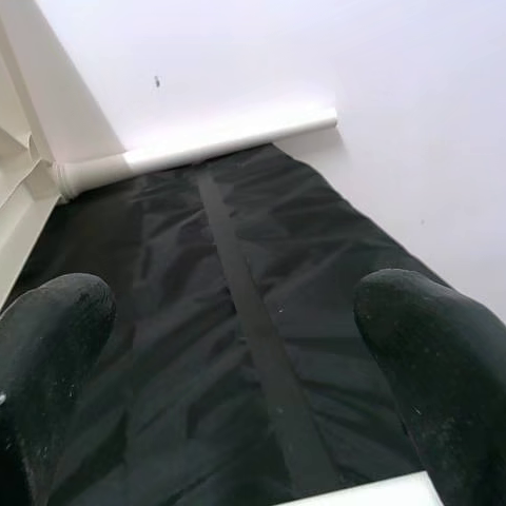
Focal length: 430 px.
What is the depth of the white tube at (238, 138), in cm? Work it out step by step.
Real size ≈ 35.1 cm
Edges: (58, 183), (336, 115)
Apparent size = √((336 - 58)² + (183 - 115)²) = 286 px
Distance from the camera = focal length · real size / apparent size = 430 · 35.1 / 286 = 52.8 cm
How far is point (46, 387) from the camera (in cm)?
6.8
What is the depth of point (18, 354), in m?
0.064
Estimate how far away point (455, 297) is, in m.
0.075
